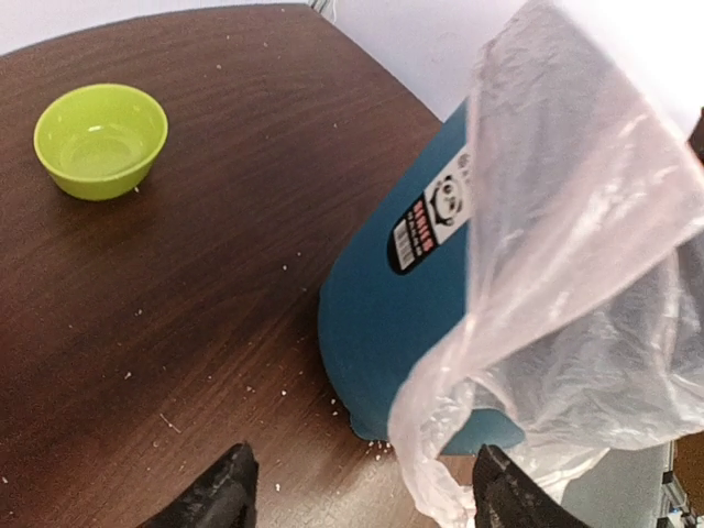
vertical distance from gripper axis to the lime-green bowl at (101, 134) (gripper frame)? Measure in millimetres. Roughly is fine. Up by 95 mm.
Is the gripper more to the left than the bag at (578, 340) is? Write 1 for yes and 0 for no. 1
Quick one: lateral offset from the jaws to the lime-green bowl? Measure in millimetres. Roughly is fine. Left by 238 mm.
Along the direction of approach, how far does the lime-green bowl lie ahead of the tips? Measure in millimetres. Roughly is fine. 225 mm.
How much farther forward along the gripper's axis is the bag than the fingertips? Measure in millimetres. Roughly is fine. 27 mm.
